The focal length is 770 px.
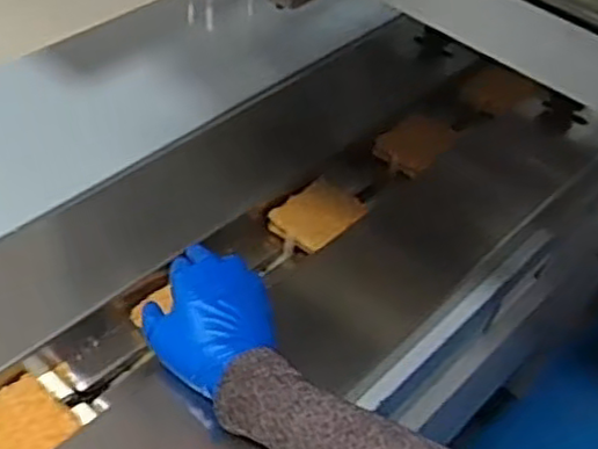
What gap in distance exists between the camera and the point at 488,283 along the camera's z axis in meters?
0.775

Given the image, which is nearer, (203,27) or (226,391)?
(226,391)

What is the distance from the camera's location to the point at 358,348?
39.50 inches

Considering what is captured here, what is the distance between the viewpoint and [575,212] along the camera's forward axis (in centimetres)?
123.2

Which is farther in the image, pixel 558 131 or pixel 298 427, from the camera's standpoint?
pixel 558 131

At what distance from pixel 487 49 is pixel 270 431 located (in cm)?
28.6

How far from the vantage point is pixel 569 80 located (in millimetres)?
495

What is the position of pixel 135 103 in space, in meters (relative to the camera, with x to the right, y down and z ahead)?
(-0.241, -0.175, 1.136)

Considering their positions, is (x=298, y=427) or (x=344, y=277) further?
(x=344, y=277)

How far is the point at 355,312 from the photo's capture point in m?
1.015

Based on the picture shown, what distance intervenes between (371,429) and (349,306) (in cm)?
55.5

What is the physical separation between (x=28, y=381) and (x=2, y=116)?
1.565 feet

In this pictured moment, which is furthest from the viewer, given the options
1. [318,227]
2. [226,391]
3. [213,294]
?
[318,227]

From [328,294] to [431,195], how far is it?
182 mm

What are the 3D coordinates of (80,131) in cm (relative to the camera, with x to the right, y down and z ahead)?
(-30.9, -13.0, 108.4)

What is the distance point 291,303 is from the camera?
3.425 feet

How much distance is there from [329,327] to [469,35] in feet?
1.872

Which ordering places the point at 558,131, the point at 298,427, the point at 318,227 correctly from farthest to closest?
the point at 558,131, the point at 318,227, the point at 298,427

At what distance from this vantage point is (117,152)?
1137 millimetres

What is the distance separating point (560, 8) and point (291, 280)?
625 millimetres

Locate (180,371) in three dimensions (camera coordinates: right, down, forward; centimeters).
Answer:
(-9.3, 11.5, 58.9)

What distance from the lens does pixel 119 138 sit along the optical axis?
1.134 m

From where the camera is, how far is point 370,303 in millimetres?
1007
